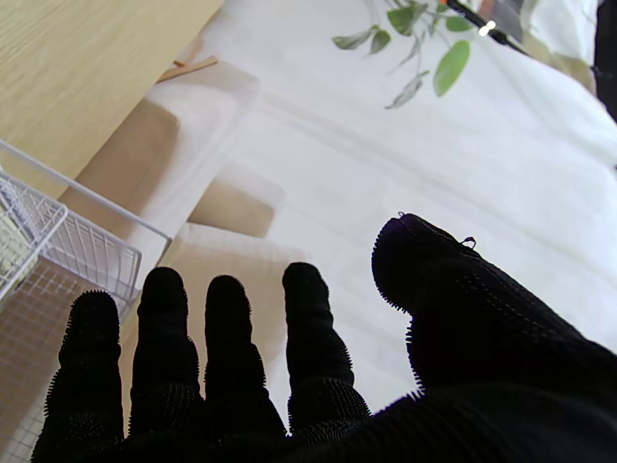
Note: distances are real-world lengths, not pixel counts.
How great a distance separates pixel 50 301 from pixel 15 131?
0.209 metres

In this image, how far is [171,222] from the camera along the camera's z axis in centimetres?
50.6

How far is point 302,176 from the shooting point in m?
0.639

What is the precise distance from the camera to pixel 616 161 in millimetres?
931

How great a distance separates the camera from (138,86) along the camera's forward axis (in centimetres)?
49.8

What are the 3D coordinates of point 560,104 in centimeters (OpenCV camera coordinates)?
(60.1, -30.6, 92.6)

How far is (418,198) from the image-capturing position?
2.332ft

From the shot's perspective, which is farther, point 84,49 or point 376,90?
point 376,90

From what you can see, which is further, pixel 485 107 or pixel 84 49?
pixel 485 107

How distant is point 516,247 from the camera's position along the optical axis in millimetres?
751

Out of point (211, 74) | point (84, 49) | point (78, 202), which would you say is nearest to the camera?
point (84, 49)

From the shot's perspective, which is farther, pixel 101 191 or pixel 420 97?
pixel 420 97

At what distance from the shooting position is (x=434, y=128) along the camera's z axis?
2.547 feet

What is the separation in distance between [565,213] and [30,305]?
3.242 ft

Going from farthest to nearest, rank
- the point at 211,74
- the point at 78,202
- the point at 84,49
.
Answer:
the point at 211,74 → the point at 78,202 → the point at 84,49

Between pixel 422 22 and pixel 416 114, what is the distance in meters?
0.258

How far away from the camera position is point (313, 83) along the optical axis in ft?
2.329

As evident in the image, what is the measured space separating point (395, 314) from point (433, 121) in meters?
0.419

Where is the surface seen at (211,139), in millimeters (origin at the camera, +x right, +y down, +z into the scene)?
(-165, -155, 574)

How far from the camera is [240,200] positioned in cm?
57.8

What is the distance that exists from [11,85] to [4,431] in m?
0.359

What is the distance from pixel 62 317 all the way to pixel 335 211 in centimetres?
45.0

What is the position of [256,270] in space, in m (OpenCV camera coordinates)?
(-0.085, 0.062, 0.553)
